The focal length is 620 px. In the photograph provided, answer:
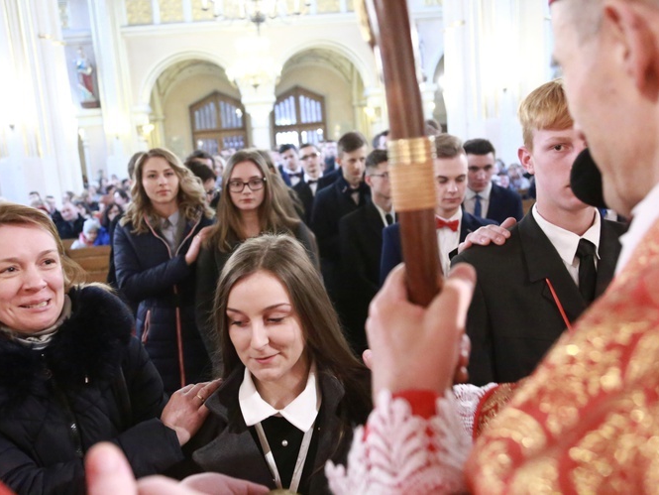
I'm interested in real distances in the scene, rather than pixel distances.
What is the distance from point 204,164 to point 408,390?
4792 mm

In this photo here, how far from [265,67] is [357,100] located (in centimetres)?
871

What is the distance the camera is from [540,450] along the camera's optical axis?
2.04 feet

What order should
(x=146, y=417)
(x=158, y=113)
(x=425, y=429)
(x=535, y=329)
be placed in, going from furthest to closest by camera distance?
(x=158, y=113), (x=146, y=417), (x=535, y=329), (x=425, y=429)

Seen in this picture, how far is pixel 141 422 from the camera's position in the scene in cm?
184

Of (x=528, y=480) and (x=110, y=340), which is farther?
(x=110, y=340)

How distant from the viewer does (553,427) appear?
0.63 metres

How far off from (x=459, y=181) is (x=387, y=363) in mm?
2431

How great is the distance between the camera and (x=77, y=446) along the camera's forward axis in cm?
166

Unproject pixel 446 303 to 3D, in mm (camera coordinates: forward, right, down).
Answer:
(733, 138, 66)

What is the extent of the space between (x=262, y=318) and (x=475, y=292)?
0.60m

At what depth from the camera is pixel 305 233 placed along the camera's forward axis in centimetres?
334

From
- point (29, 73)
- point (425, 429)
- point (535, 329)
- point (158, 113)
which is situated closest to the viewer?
point (425, 429)

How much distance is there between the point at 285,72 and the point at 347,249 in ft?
78.7

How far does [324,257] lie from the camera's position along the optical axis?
14.9 feet

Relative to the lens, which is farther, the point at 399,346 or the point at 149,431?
the point at 149,431

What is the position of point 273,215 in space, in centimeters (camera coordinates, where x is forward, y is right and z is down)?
(332, -30, -17)

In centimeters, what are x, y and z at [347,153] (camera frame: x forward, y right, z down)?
(486, 14, -74)

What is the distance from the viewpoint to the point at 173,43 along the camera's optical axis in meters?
19.9

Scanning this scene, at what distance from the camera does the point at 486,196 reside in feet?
14.1

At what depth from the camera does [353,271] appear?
379 cm

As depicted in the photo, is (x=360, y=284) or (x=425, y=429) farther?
(x=360, y=284)

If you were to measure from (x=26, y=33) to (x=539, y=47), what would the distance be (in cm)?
980
